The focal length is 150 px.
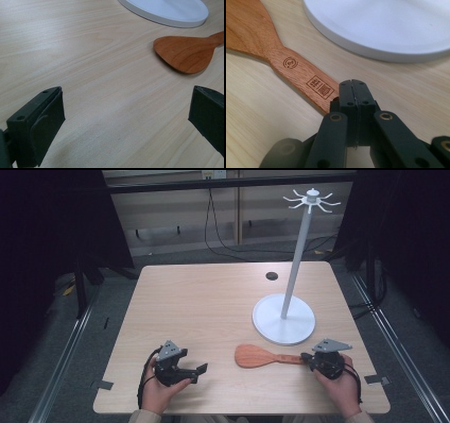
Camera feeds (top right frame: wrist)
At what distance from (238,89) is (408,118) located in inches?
5.41

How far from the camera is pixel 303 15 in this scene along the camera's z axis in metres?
0.17

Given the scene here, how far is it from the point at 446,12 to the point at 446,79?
79mm

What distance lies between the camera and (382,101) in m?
0.12

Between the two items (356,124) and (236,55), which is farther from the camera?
(236,55)

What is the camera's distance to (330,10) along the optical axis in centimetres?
15.7

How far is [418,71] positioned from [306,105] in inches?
4.08

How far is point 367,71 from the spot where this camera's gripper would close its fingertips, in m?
0.03

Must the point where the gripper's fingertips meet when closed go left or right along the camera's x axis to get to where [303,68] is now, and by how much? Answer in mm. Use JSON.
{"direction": "left", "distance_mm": 38}

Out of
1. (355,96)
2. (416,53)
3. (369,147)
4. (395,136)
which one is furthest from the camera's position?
(416,53)

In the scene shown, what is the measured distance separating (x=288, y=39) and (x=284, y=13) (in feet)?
0.13

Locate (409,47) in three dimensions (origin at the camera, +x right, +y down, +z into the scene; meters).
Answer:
(0.064, -0.033, 0.136)

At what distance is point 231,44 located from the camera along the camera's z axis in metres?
0.14

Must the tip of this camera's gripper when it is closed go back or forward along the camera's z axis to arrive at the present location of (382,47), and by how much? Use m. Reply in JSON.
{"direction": "forward", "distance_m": 0.022}

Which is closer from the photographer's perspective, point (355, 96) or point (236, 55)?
point (355, 96)

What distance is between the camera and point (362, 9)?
0.16 m

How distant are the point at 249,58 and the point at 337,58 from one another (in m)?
0.08

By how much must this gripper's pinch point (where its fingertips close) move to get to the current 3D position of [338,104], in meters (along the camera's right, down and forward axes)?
(-0.008, 0.004, -0.031)

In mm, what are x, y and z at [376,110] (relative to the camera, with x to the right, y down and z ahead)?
(19, 13, 76)

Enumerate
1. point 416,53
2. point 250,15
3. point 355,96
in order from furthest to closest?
1. point 250,15
2. point 416,53
3. point 355,96

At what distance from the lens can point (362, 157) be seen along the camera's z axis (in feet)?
0.33

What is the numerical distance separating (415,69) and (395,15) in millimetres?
63

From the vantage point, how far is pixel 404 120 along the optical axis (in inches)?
4.57

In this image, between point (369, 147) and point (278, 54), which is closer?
point (369, 147)

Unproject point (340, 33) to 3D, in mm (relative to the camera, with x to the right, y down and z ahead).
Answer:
(2, -47, 142)

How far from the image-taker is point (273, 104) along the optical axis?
11.9cm

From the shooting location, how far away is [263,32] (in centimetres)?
14.0
